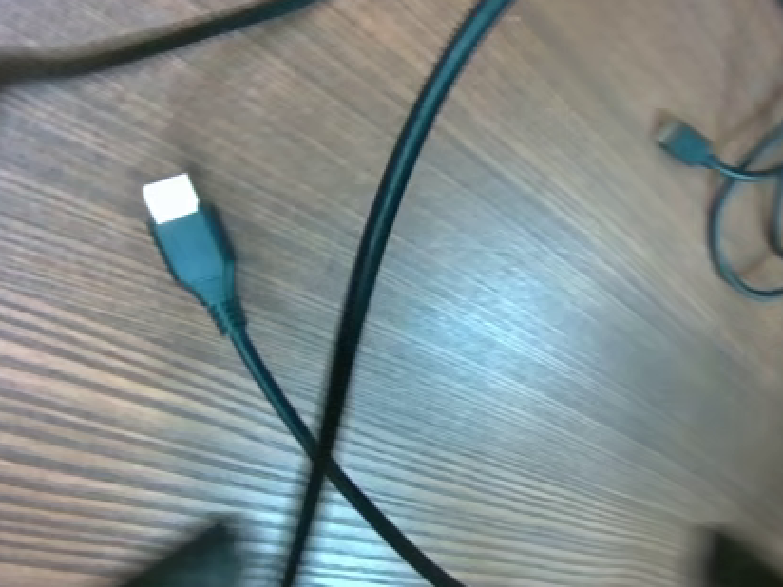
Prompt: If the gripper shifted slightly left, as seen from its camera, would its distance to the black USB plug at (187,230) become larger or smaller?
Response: Smaller

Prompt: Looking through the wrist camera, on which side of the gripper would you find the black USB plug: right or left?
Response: Left

